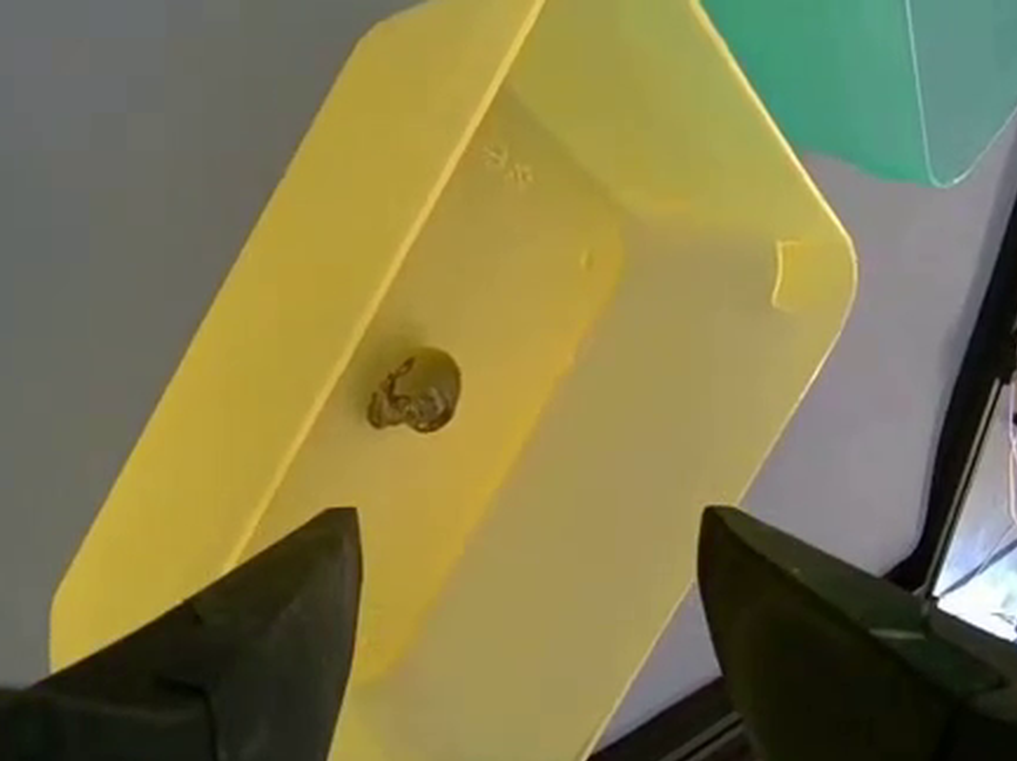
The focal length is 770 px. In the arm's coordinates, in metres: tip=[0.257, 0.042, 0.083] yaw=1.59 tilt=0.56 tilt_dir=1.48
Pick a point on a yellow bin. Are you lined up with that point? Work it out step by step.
Yellow bin: pixel (489, 400)
Where the gripper would land: (299, 363)
Offset right in the image: about 0.057 m
Offset up in the image: about -0.022 m
Image right, in the arm's axes = (cos(yaw), sin(yaw)) = (cos(1.59), sin(1.59)) = (-0.019, 1.000)
Image up, in the arm's axes = (-sin(yaw), cos(yaw)) = (-1.000, -0.019)
Move = offset right * image right + offset up * image up = 0.057 * (-0.019, 1.000) + (-0.022) * (-1.000, -0.019) = (0.021, 0.057) m
Target = tip + move = (0.257, 0.042) + (0.021, 0.057) = (0.278, 0.099) m
Length of the move = sqrt(0.021^2 + 0.057^2) = 0.061 m
Lined up (within 0.02 m)? 0.061 >= 0.02, so no
